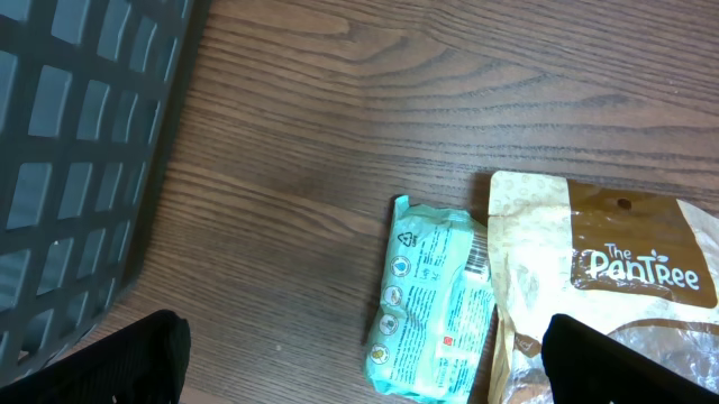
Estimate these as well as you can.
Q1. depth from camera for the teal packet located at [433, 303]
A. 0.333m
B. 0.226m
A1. B

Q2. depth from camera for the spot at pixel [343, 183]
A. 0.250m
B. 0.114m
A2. A

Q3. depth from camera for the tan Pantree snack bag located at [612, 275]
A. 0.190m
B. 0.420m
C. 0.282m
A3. A

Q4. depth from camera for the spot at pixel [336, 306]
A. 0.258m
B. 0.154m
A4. A

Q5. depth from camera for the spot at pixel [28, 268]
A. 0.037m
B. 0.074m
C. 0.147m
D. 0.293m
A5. C

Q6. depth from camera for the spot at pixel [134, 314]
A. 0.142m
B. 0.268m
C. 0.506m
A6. B

